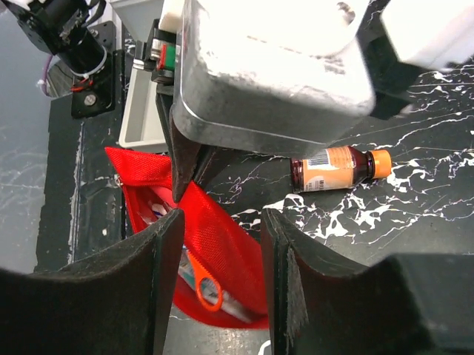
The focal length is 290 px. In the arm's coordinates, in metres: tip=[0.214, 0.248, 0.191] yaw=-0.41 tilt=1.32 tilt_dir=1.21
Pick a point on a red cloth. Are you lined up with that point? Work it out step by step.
Red cloth: at (221, 245)
Where the gripper would land if lowered vertically: (231, 226)
Offset right in the image ~ -0.007 m
Offset up in the image ~ -0.011 m
Image right, in the arm's axes = (cos(yaw), sin(yaw)) = (cos(-0.41), sin(-0.41)) = (0.917, -0.399)
Image up, in the arm's axes = (-sin(yaw), cos(yaw)) = (0.399, 0.917)
Move = offset right * image right + offset up * image up = -0.007 * (0.917, -0.399) + (-0.011) * (0.399, 0.917) = (-0.011, -0.007) m
New position = tip + move = (0.214, 0.248) + (-0.011, -0.007) = (0.203, 0.241) m
Distance to move = sqrt((-0.011)**2 + (-0.007)**2) = 0.013 m
Lined up (within 0.02 m)? 0.013 < 0.02, so yes
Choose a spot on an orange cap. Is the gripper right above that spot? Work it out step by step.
Orange cap: at (382, 160)
Where the gripper would land if lowered vertically: (231, 226)
Offset right in the image ~ 0.130 m
Offset up in the image ~ 0.089 m
Image right, in the arm's axes = (cos(yaw), sin(yaw)) = (cos(-0.41), sin(-0.41)) = (0.917, -0.399)
Image up, in the arm's axes = (-sin(yaw), cos(yaw)) = (0.399, 0.917)
Move = offset right * image right + offset up * image up = 0.130 * (0.917, -0.399) + 0.089 * (0.399, 0.917) = (0.155, 0.030) m
New position = tip + move = (0.214, 0.248) + (0.155, 0.030) = (0.369, 0.278) m
Distance to move = sqrt(0.155**2 + 0.030**2) = 0.158 m
Lined up (within 0.02 m)? 0.158 >= 0.02, so no
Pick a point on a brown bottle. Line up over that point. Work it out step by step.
Brown bottle: at (338, 166)
Where the gripper would land if lowered vertically: (231, 226)
Offset right in the image ~ 0.086 m
Offset up in the image ~ 0.084 m
Image right, in the arm's axes = (cos(yaw), sin(yaw)) = (cos(-0.41), sin(-0.41)) = (0.917, -0.399)
Image up, in the arm's axes = (-sin(yaw), cos(yaw)) = (0.399, 0.917)
Move = offset right * image right + offset up * image up = 0.086 * (0.917, -0.399) + 0.084 * (0.399, 0.917) = (0.112, 0.043) m
New position = tip + move = (0.214, 0.248) + (0.112, 0.043) = (0.326, 0.291) m
Distance to move = sqrt(0.112**2 + 0.043**2) = 0.120 m
Already lined up (within 0.02 m)? 0.120 >= 0.02, so no
